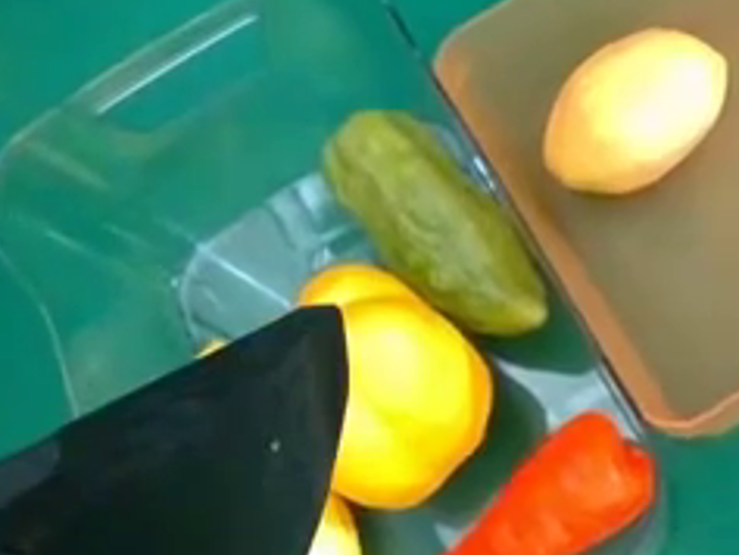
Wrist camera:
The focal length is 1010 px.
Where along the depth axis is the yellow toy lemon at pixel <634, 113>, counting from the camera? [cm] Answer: Along the camera's viewing axis, the yellow toy lemon at pixel <634, 113> is 37.6 centimeters out.
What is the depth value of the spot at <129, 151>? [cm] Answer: The range from the camera to the spot at <129, 151> is 43.7 centimeters.
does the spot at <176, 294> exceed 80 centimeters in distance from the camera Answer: No
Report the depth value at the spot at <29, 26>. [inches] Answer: From where the picture was taken, the spot at <29, 26> is about 23.6 inches away.
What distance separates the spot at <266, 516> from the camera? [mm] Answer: The z-distance from the camera to the spot at <266, 516> is 95 millimeters.
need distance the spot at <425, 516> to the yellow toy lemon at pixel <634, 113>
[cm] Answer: The segment joining the spot at <425, 516> and the yellow toy lemon at pixel <634, 113> has a length of 17.4 centimeters.
